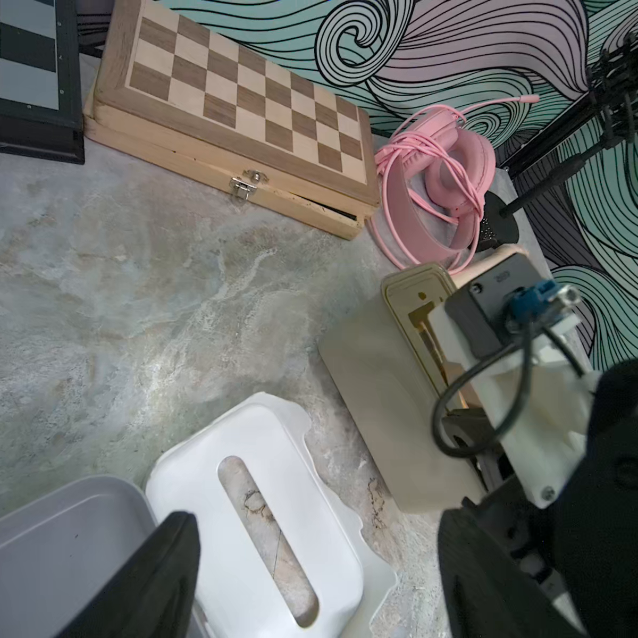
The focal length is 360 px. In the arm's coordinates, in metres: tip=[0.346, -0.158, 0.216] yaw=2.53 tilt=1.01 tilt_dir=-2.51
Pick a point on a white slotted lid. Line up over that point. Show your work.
White slotted lid: at (202, 497)
Spot straight below the gripper: (187, 519)
Gap right in the image ~ 0.008 m
Gap up in the image ~ 0.014 m
Image right, in the arm's axes = (cos(yaw), sin(yaw)) = (cos(2.53), sin(2.53)) = (-0.819, 0.574)
Image up, in the arm's axes = (-sin(yaw), cos(yaw)) = (-0.574, -0.819)
Move = gap right * image right + gap up * image up = 0.008 * (-0.819, 0.574) + 0.014 * (-0.574, -0.819) = (-0.015, -0.007) m
New position = tip + move = (0.346, -0.158) + (-0.015, -0.007) = (0.331, -0.165) m
Length of the move = sqrt((-0.015)**2 + (-0.007)**2) = 0.017 m
Already lined up (within 0.02 m)? 0.017 < 0.02, so yes
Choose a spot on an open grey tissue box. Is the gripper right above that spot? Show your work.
Open grey tissue box: at (7, 553)
Spot straight below the gripper: (187, 519)
Gap right in the image ~ -0.100 m
Gap up in the image ~ -0.016 m
Image right, in the arm's axes = (cos(yaw), sin(yaw)) = (cos(2.53), sin(2.53)) = (-0.819, 0.574)
Image up, in the arm's axes = (-sin(yaw), cos(yaw)) = (-0.574, -0.819)
Move = gap right * image right + gap up * image up = -0.100 * (-0.819, 0.574) + (-0.016) * (-0.574, -0.819) = (0.091, -0.044) m
New position = tip + move = (0.346, -0.158) + (0.091, -0.044) = (0.437, -0.202) m
Length of the move = sqrt(0.091**2 + (-0.044)**2) = 0.101 m
Lined up (within 0.02 m)? 0.101 >= 0.02, so no
